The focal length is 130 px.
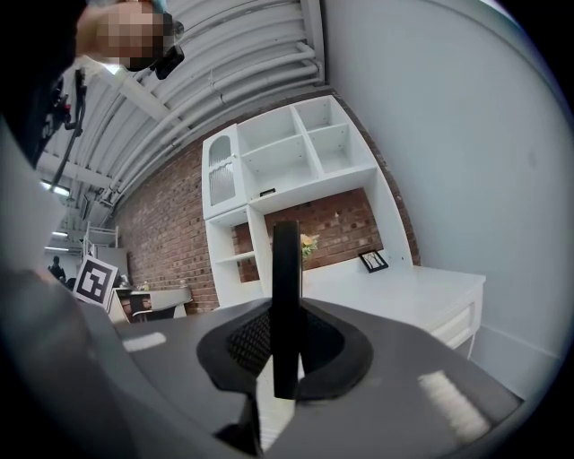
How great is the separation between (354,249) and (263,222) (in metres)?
0.613

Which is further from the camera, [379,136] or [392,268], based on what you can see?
[379,136]

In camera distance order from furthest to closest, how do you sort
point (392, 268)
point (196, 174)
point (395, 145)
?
point (196, 174), point (395, 145), point (392, 268)

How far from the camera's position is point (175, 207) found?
1.180m

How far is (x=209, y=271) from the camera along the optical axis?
100.2 cm

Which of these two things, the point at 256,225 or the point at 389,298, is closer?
the point at 389,298

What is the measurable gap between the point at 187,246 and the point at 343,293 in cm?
129.0

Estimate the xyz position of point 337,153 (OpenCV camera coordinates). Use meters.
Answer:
(0.348, -0.526, 0.835)

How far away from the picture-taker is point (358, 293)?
439 millimetres

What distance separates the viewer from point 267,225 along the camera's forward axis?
0.954 meters

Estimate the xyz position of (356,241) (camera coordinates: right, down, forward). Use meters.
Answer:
(0.452, 0.079, 0.827)

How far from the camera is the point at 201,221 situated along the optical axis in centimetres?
107.9

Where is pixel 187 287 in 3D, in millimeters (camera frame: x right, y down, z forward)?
(-916, 534, 1027)

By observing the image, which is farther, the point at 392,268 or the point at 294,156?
the point at 294,156

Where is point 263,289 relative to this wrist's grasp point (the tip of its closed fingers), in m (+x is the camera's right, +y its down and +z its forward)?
(-0.104, 0.223, 0.484)

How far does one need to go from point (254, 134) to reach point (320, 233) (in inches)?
34.14

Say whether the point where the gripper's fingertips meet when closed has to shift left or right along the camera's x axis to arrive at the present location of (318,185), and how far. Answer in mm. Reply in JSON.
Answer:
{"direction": "right", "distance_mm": 163}

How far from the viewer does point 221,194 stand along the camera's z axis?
0.704 meters

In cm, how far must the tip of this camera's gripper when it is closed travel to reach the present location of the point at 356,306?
37.9

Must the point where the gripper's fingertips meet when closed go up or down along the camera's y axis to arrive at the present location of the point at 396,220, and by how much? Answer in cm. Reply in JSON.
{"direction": "up", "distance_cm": 9.6}

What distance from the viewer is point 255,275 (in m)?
0.928

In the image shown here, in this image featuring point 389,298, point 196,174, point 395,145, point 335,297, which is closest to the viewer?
point 389,298

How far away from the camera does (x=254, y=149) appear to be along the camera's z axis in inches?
38.04

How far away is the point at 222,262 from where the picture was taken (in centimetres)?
68.2

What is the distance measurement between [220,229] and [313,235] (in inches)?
23.62

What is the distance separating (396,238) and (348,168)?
0.415 meters

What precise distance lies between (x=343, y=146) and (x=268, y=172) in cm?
54.8
